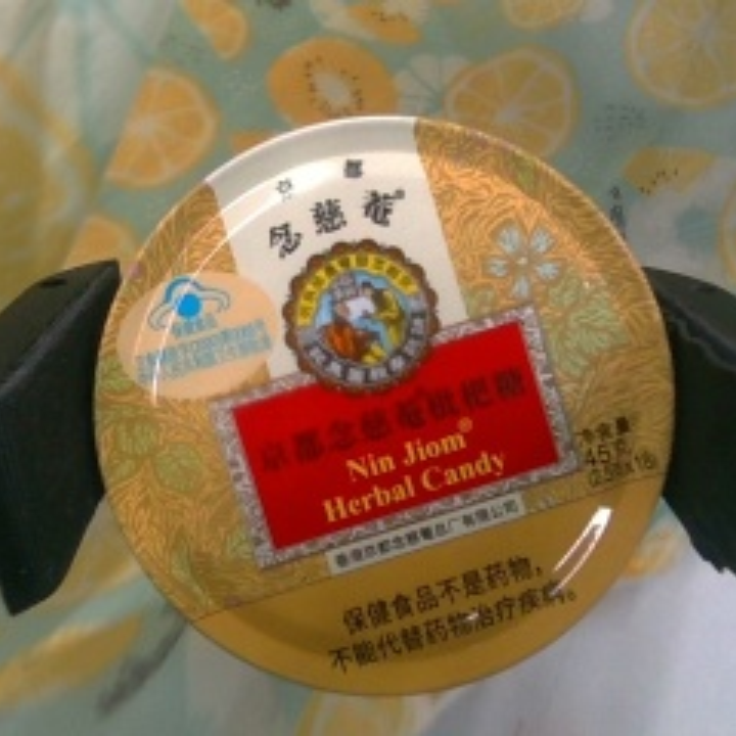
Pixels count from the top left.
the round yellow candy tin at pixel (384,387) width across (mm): 63
